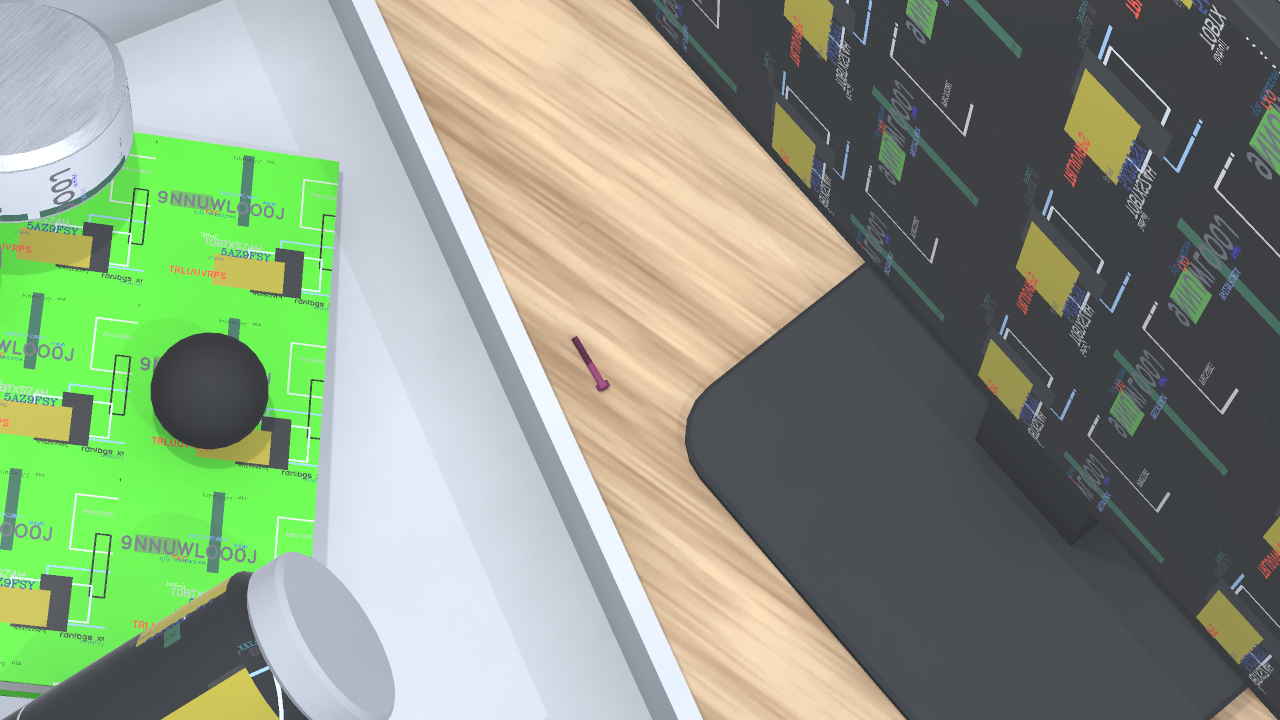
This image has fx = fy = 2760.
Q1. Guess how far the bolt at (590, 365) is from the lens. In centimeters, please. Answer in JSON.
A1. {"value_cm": 108}

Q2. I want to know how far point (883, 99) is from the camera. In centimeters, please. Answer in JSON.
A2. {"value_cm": 87}

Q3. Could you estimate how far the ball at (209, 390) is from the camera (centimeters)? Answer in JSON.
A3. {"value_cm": 99}

